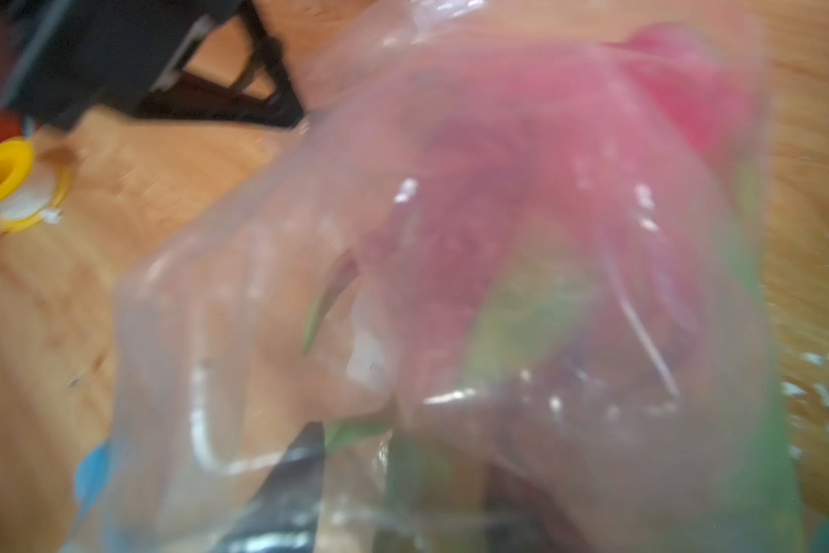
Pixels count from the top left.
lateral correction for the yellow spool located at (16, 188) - Left.
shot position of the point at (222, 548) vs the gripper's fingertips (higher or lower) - Lower.
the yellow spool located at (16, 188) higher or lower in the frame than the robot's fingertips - Higher.
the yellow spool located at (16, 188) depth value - 233 millimetres.
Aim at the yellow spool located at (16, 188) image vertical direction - Up.
